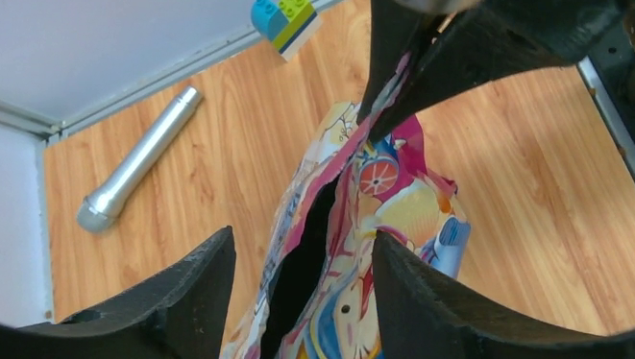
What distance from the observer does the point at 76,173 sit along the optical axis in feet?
1.99

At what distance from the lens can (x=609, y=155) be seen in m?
0.38

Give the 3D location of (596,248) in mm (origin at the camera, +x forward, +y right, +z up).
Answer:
(369, 246, -61)

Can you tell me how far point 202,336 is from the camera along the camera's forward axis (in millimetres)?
99

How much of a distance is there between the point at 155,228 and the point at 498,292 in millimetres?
411

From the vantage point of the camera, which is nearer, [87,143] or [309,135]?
[309,135]

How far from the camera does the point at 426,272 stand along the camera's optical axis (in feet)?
0.34

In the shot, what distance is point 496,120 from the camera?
42.1cm

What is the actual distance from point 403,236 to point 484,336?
6.74 inches

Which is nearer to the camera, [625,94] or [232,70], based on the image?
[625,94]

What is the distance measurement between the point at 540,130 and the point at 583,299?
0.16 metres

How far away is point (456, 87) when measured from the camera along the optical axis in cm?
13.2

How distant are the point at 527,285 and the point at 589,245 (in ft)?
0.21

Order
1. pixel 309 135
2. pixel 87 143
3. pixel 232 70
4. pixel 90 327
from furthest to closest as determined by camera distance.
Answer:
1. pixel 87 143
2. pixel 232 70
3. pixel 309 135
4. pixel 90 327

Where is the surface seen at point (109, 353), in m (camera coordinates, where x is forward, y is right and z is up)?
(0.052, -0.027, -0.022)

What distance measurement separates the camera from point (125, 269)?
54.0 centimetres

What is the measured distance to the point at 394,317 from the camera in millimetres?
112
